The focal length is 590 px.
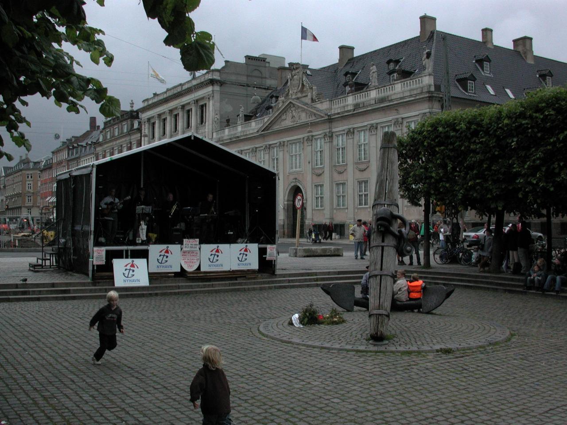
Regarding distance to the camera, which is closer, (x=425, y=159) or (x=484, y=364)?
(x=484, y=364)

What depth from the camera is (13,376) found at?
305 inches

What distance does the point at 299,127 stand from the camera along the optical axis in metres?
56.2

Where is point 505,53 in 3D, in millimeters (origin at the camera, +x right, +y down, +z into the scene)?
(20038, -14393, 53438)

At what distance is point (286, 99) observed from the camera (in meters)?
57.0

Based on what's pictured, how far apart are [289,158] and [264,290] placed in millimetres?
40779

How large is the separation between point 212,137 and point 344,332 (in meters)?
59.2

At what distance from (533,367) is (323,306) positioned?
6.52 metres

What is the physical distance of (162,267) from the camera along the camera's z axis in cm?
1761

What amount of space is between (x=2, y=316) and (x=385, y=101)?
38.2m

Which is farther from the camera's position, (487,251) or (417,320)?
(487,251)

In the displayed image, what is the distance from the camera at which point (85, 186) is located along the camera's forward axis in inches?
699

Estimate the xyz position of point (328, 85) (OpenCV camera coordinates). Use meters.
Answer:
(4.31, -12.34, 57.28)

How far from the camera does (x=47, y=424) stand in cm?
601

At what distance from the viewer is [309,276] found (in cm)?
1992

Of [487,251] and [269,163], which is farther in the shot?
[269,163]

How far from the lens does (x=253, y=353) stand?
9281 millimetres

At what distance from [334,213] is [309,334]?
42393mm

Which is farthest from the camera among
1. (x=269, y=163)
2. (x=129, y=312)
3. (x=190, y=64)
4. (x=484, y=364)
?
(x=269, y=163)

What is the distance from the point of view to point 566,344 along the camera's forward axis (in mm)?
10000

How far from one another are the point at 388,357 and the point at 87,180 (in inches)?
465

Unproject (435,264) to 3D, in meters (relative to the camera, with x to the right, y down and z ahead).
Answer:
(6.40, 2.18, 24.92)

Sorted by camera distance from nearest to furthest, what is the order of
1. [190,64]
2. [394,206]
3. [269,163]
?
1. [190,64]
2. [394,206]
3. [269,163]
